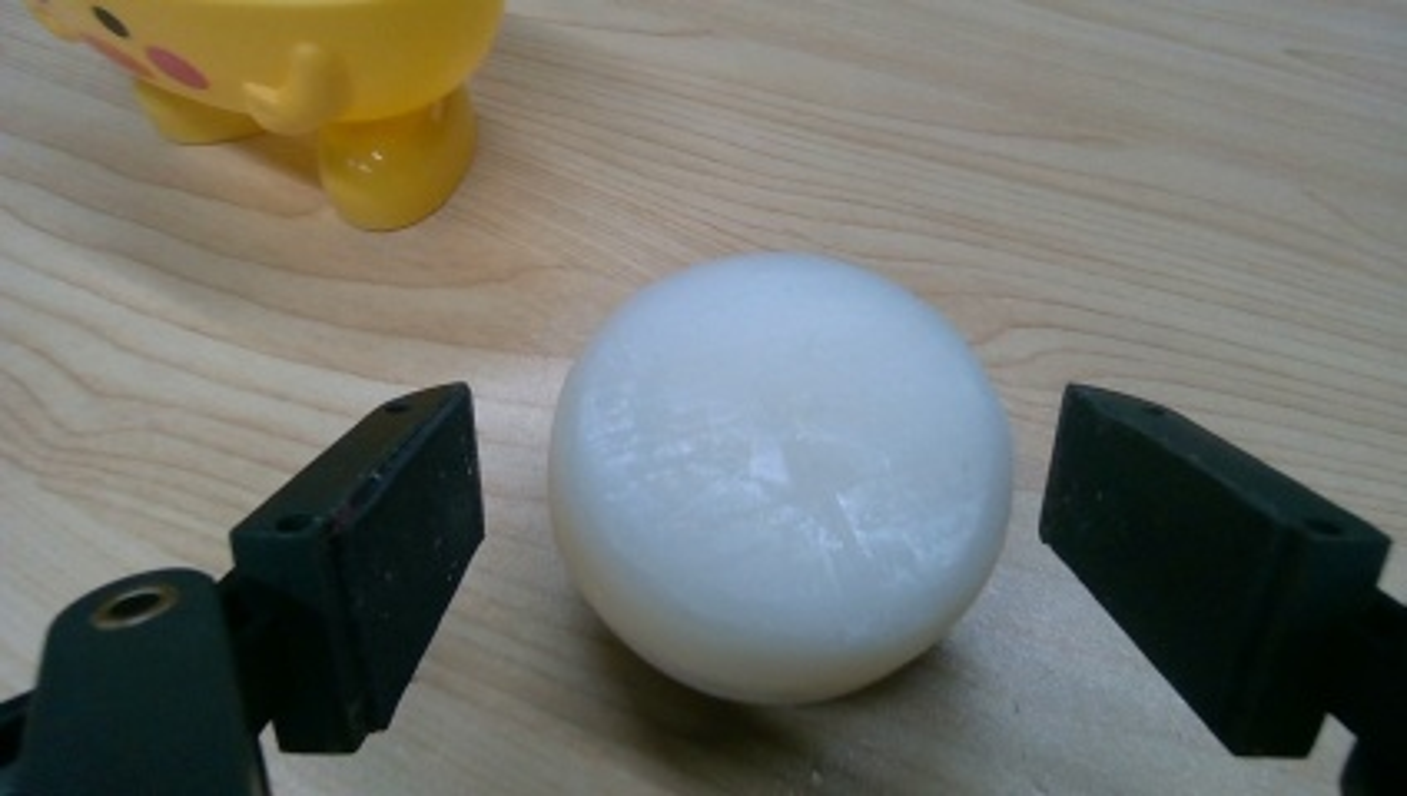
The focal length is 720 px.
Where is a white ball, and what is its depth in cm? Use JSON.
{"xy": [781, 475], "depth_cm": 9.4}
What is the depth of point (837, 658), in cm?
8.8
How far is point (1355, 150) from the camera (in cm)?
18.5
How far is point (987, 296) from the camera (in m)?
0.156
